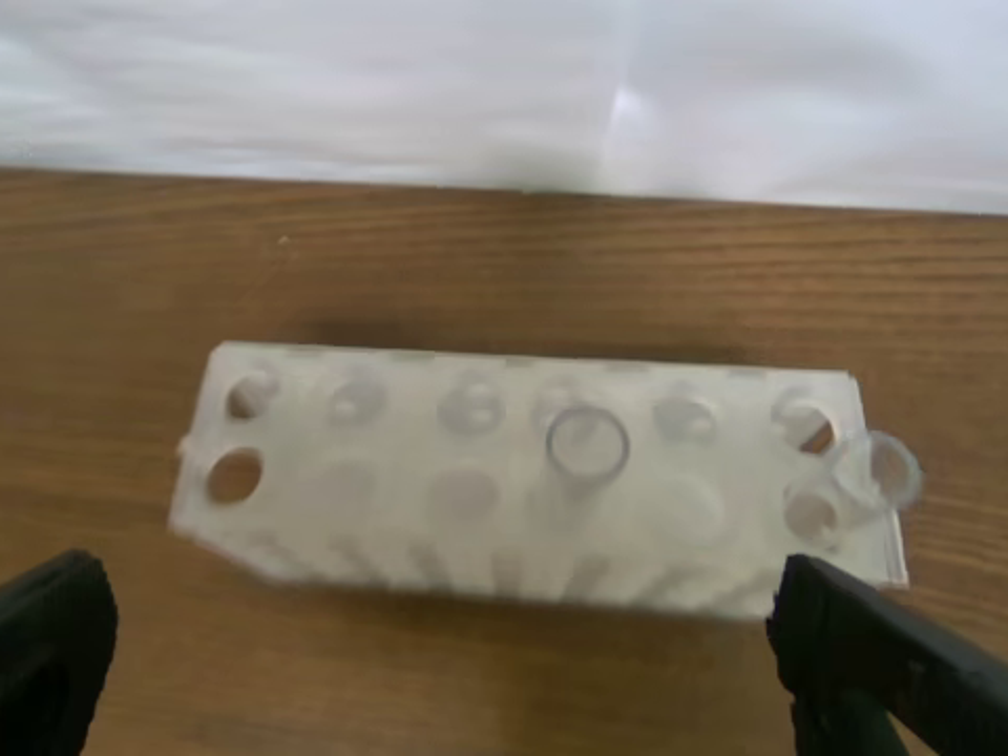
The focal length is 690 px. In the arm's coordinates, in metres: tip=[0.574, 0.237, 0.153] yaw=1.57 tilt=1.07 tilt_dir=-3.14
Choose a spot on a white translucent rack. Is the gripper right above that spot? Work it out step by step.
White translucent rack: at (530, 479)
Spot straight below the gripper: (485, 676)
Offset right in the image ≈ 0.015 m
Offset up in the image ≈ 0.043 m
Image right, in the arm's axes = (cos(yaw), sin(yaw)) = (cos(1.57), sin(1.57)) = (0.001, 1.000)
Image up, in the arm's axes = (-sin(yaw), cos(yaw)) = (-1.000, 0.001)
Move = offset right × image right + offset up × image up = 0.015 × (0.001, 1.000) + 0.043 × (-1.000, 0.001) = (-0.043, 0.015) m
New position = tip + move = (0.574, 0.237) + (-0.043, 0.015) = (0.531, 0.252) m
Length of the move = √((-0.043)² + 0.015²) = 0.046 m
Lined up (within 0.02 m)? 0.046 ≥ 0.02, so no
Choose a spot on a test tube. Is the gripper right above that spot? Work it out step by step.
Test tube: at (866, 484)
Spot straight below the gripper: (485, 676)
Offset right in the image ≈ 0.098 m
Offset up in the image ≈ 0.039 m
Image right, in the arm's axes = (cos(yaw), sin(yaw)) = (cos(1.57), sin(1.57)) = (0.001, 1.000)
Image up, in the arm's axes = (-sin(yaw), cos(yaw)) = (-1.000, 0.001)
Move = offset right × image right + offset up × image up = 0.098 × (0.001, 1.000) + 0.039 × (-1.000, 0.001) = (-0.039, 0.098) m
New position = tip + move = (0.574, 0.237) + (-0.039, 0.098) = (0.535, 0.335) m
Length of the move = √((-0.039)² + 0.098²) = 0.105 m
Lined up (within 0.02 m)? 0.105 ≥ 0.02, so no
